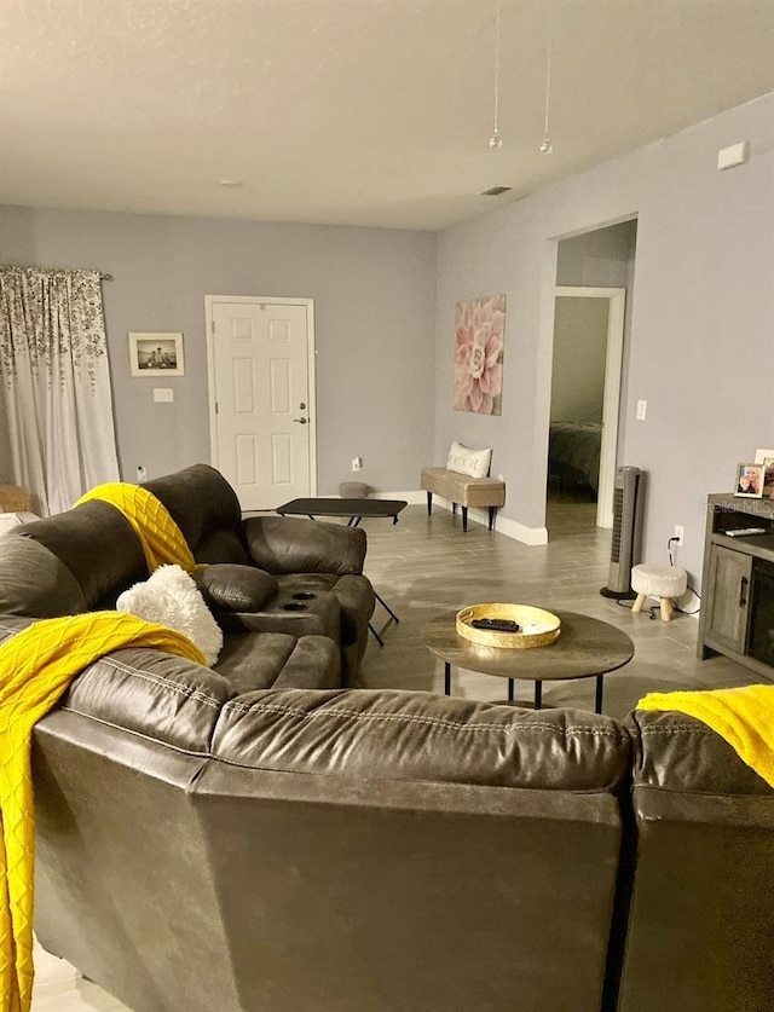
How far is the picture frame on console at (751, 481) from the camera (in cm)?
375.8
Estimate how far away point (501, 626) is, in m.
2.81
